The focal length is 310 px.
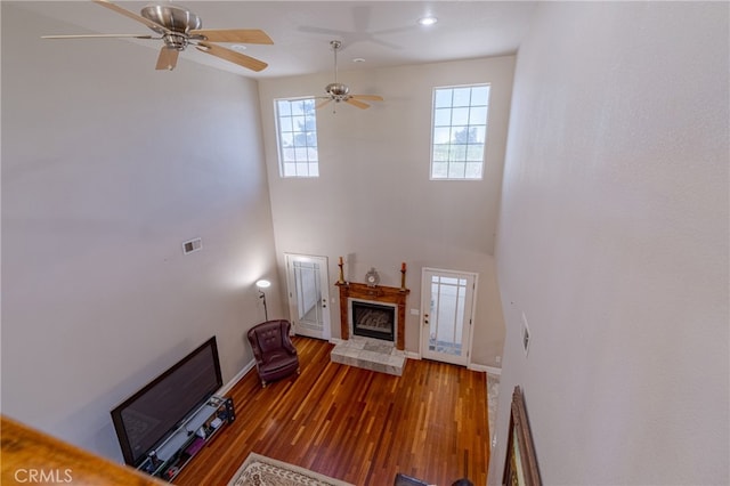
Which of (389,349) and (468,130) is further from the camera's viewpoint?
(389,349)

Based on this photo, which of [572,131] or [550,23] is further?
[550,23]

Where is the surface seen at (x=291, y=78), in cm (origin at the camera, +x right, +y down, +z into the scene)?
(-129, -288, 544)

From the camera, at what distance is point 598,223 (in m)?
1.15

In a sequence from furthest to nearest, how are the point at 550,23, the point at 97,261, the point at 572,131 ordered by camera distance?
the point at 97,261 → the point at 550,23 → the point at 572,131

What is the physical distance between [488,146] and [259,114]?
4105 mm

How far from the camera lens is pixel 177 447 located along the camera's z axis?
404cm

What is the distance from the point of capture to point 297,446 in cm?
439

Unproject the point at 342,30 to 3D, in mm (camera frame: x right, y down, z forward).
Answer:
(-243, -2320, 3393)

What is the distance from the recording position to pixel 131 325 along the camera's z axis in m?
3.75

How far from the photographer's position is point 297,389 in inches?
215

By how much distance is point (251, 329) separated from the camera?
18.9ft

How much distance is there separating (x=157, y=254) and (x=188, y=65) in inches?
104

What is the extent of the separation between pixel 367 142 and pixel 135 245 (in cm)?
372

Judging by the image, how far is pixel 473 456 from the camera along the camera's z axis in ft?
13.8

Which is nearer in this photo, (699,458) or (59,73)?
(699,458)

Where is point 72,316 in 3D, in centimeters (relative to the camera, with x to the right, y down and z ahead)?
(-300, 75, 319)

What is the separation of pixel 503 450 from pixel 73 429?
170 inches

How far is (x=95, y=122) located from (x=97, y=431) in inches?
134

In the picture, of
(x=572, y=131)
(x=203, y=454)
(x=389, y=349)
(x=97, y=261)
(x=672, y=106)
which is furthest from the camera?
(x=389, y=349)

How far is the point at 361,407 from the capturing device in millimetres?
5055

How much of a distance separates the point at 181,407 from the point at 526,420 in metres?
4.40

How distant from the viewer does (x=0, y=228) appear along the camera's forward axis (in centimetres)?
264
